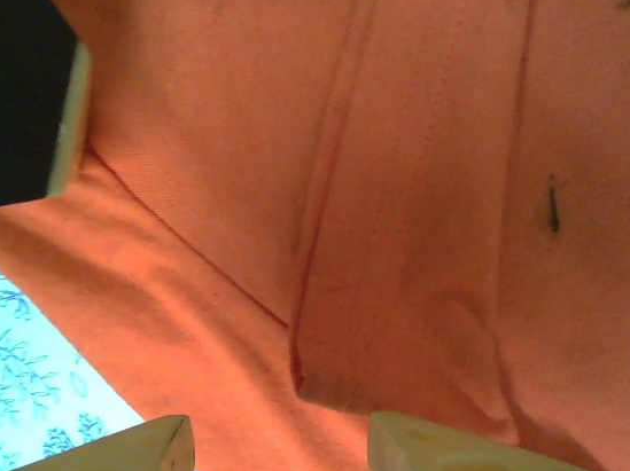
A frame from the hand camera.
My fingers vs the orange cloth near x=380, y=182: how far apart, left to right? right 2.7 cm
What's the approach-axis offset to the orange cloth from the fingertips? 4.6 cm
Teleop question: on the wrist feed, do I drive up or down to aim at the orange cloth? up
